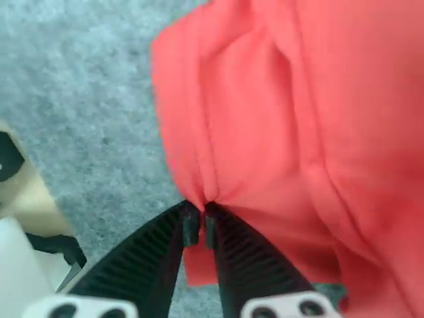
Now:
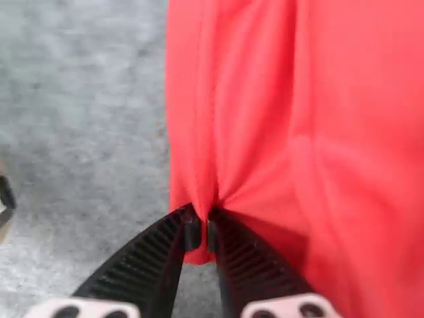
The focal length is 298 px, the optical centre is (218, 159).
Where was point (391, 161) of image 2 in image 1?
out of view
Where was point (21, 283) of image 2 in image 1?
out of view
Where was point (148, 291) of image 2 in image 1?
on the gripper
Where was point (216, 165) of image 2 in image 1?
[313, 194]
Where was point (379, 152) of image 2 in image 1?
out of view
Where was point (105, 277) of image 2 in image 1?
on the gripper
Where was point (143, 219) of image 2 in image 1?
hidden
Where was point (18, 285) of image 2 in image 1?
out of view
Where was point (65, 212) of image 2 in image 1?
hidden
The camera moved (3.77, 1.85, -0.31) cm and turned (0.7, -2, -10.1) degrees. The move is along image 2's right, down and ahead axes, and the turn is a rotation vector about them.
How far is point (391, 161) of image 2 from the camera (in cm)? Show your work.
Match in image 1: out of view, so can't triangulate
Depth by eye ≈ 10.4 cm
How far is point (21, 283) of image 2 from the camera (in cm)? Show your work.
Match in image 1: out of view, so can't triangulate
Depth by eye ≈ 17.3 cm
